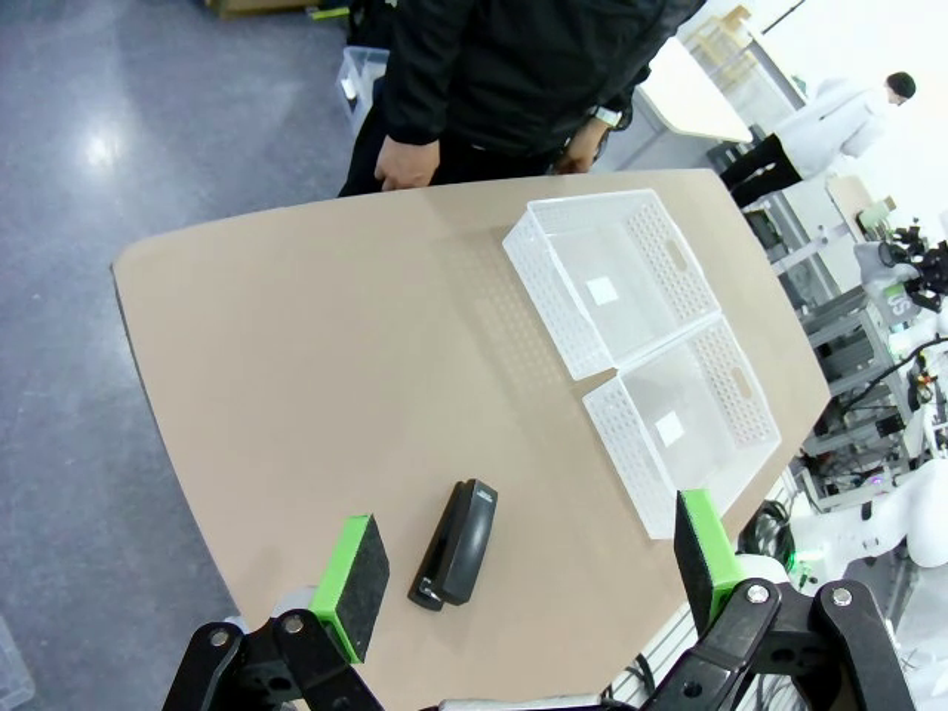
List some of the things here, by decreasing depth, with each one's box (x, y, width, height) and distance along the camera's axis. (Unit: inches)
- wooden chair: [684, 4, 73, 86]; 113.0 in
- clear plastic bin: [336, 46, 52, 89]; 67.5 in
- wristwatch: [592, 107, 32, 22]; 32.5 in
- clear plastic bin: [504, 190, 216, 189]; 28.9 in
- clear plastic bin: [584, 317, 197, 222]; 28.7 in
- black stapler: [409, 478, 89, 134]; 16.3 in

